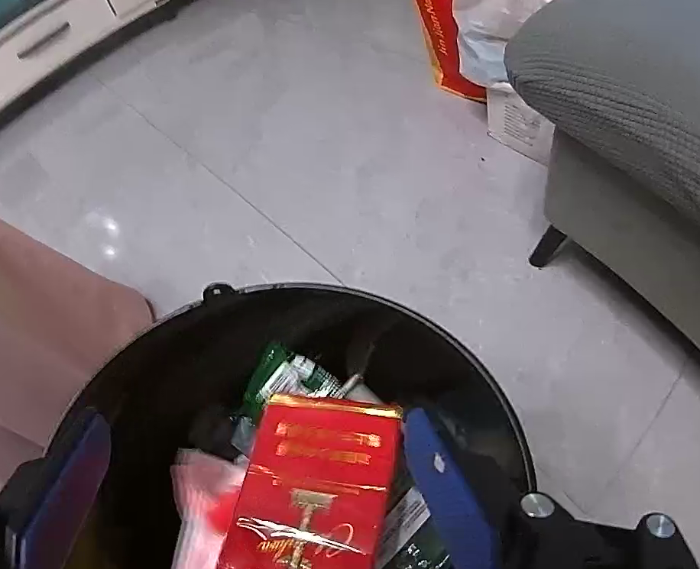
Measured point to point, the red bag at (435,8) and the red box at (307,512) are 95 centimeters apart.
The camera is separated from the red bag at (435,8) by 83 centimeters.
Of the red box at (307,512) and the spot at (371,19), the shallower in depth is the red box at (307,512).
From the viewpoint of this photo, the spot at (480,428) is 19 centimeters away.
Seen from the camera, of the white TV cabinet at (24,45) and the black bin at (184,360) the further one is the white TV cabinet.
